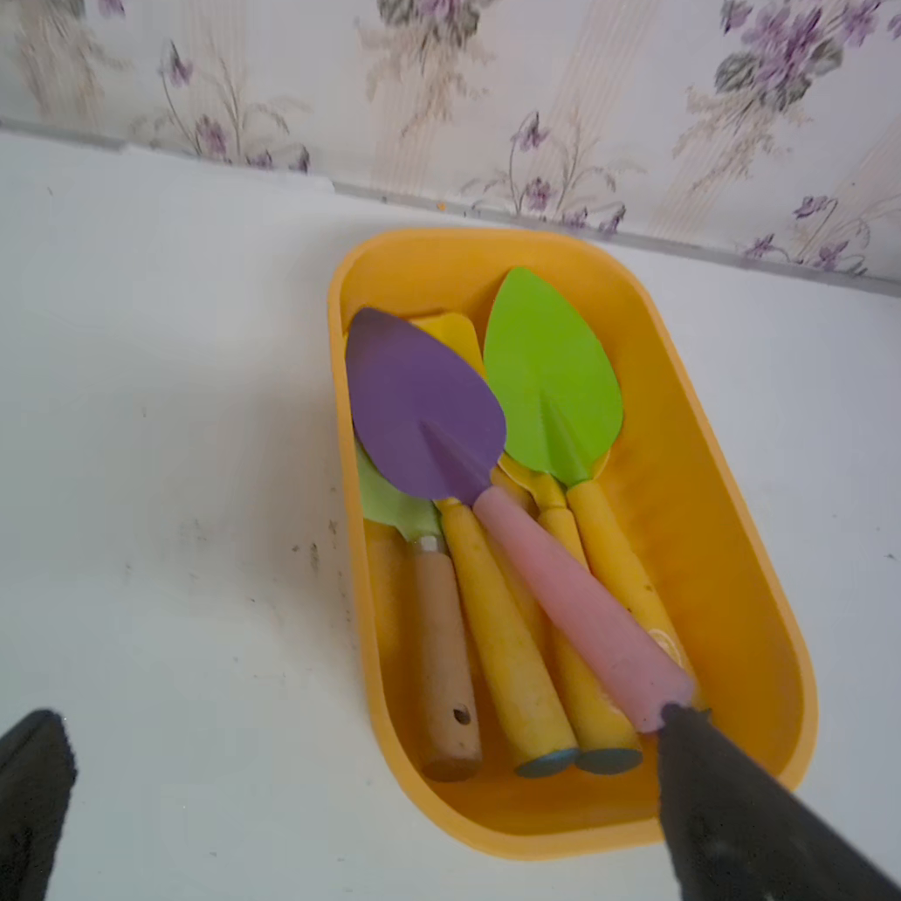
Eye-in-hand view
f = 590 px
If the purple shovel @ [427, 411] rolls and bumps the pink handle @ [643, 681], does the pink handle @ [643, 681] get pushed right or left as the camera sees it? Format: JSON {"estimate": "right"}
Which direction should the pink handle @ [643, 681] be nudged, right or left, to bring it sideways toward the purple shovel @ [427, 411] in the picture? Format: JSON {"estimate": "left"}
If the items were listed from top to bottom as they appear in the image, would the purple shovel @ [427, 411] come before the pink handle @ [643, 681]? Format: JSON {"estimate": "yes"}
